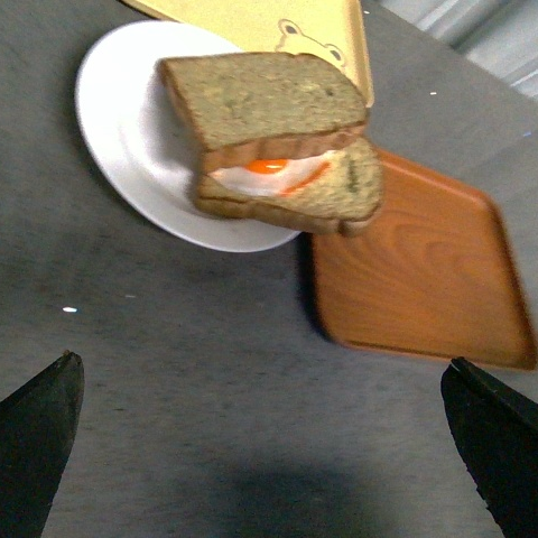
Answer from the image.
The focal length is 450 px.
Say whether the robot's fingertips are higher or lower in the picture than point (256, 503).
Higher.
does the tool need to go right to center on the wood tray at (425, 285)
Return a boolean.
True
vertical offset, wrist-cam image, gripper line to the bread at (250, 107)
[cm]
Up by 1.4 cm.
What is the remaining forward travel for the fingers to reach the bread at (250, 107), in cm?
25.9 cm.
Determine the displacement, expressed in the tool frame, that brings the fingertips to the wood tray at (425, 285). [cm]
Right by 19.4 cm; down by 15.7 cm; forward by 29.6 cm.
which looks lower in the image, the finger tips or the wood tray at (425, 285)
The finger tips.
